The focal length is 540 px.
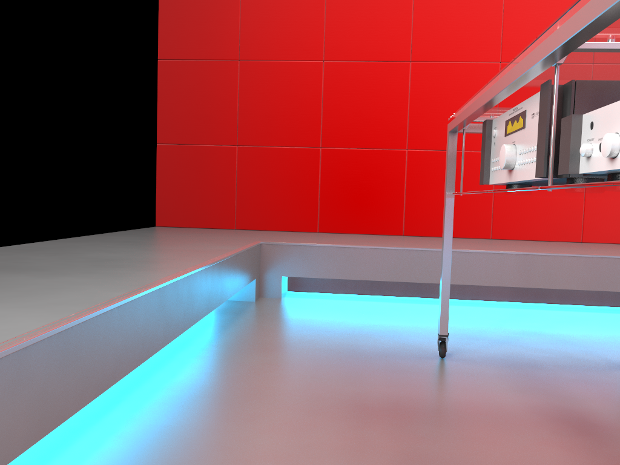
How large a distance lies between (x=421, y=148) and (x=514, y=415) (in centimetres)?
214

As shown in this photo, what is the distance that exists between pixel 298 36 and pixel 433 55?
0.78 meters

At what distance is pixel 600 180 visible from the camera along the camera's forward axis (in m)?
0.80

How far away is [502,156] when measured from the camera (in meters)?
1.00

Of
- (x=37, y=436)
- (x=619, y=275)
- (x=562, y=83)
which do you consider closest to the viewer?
(x=37, y=436)

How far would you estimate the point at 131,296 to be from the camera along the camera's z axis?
104 centimetres

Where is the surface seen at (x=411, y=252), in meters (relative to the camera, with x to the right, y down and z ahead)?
(0.44, 0.09, 2.34)

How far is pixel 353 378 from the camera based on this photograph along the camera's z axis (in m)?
1.36

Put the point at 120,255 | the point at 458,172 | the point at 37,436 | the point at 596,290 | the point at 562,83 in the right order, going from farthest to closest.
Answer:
the point at 458,172, the point at 596,290, the point at 120,255, the point at 562,83, the point at 37,436

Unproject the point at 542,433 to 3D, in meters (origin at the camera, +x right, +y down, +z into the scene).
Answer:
(0.46, 0.40, 1.07)

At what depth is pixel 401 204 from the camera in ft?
10.2

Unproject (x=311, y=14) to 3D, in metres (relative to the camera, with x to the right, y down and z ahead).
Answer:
(0.01, -1.26, 3.11)

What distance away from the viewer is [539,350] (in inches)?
66.4

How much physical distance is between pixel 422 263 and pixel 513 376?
96 centimetres

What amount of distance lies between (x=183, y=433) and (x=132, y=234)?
5.85 ft

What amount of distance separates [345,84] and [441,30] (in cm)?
61

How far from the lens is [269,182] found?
319cm

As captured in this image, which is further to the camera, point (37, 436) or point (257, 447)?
point (257, 447)

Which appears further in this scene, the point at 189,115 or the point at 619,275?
the point at 189,115

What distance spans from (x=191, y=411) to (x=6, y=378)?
50 cm

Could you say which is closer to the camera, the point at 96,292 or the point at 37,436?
the point at 37,436

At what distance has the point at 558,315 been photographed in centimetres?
224

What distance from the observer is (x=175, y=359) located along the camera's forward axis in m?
1.48
